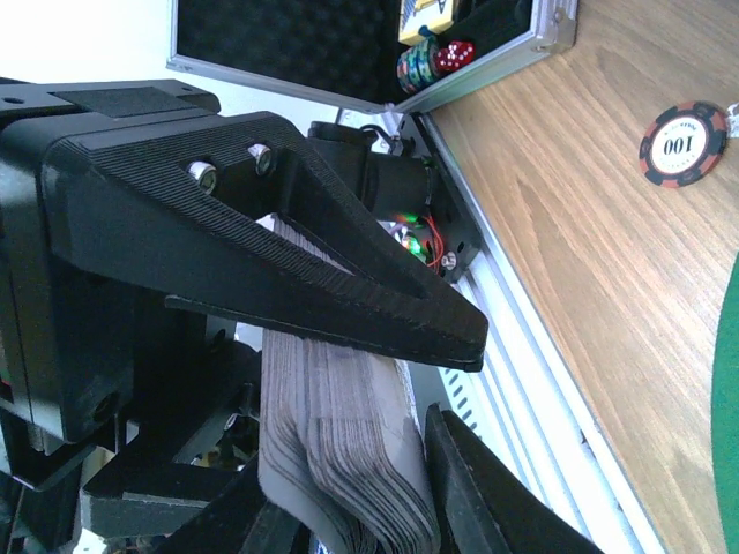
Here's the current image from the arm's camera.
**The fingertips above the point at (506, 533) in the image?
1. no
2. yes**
2

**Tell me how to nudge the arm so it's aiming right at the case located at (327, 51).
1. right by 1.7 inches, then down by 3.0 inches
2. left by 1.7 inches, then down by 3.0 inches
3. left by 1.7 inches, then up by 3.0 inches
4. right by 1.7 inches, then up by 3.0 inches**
3

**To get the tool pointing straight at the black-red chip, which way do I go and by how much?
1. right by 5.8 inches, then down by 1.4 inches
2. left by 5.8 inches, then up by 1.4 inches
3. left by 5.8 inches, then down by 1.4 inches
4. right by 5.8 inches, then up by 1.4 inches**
4

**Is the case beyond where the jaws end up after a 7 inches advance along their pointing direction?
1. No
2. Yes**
2

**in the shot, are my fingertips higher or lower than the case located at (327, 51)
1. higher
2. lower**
2

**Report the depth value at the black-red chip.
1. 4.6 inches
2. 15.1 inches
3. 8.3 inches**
3

